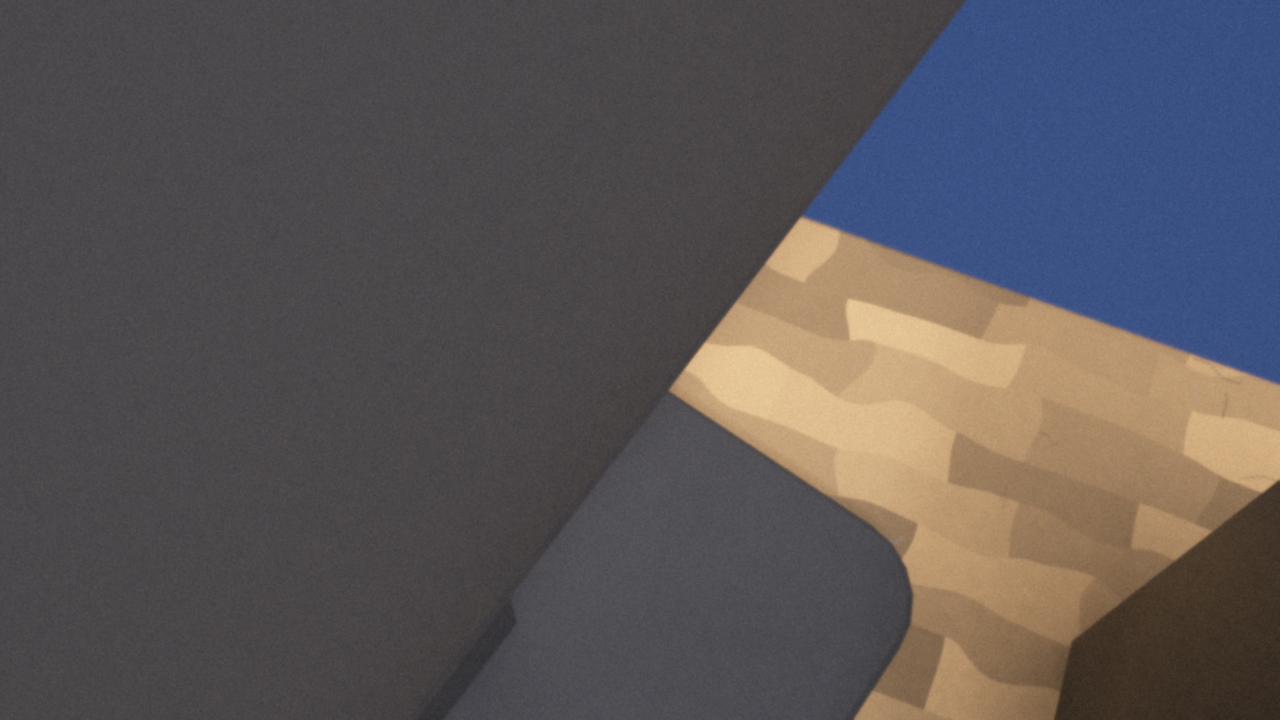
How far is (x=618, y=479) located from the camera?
42.4cm

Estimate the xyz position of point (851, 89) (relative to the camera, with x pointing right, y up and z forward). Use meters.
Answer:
(0.049, 0.063, 0.338)

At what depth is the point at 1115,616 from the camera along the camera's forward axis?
14.83 inches

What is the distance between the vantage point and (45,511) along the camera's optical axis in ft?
0.456

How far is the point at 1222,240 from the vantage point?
119.1 cm

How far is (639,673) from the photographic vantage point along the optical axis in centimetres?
40.2

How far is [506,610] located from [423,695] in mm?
73

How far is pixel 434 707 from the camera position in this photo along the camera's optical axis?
14.89 inches

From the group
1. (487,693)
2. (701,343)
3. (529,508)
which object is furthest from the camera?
(487,693)

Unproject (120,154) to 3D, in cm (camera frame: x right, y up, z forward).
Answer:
(-4.2, 1.7, 11.8)

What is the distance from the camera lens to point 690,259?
0.299 metres

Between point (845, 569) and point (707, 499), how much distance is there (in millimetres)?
44

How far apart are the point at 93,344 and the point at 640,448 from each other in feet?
0.995

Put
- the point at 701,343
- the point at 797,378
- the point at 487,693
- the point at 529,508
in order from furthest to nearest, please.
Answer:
the point at 797,378 > the point at 487,693 > the point at 701,343 > the point at 529,508

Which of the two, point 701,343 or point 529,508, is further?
point 701,343

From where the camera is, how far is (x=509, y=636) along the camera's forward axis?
1.331 feet

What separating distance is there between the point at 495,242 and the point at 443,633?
124 mm

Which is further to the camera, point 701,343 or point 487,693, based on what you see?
point 487,693

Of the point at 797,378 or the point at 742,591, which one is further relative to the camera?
the point at 797,378

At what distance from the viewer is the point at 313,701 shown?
248 mm

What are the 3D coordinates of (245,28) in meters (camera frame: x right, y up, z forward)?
(-0.033, 0.028, 0.123)

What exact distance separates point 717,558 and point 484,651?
71 millimetres

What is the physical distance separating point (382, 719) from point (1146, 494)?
0.248 meters
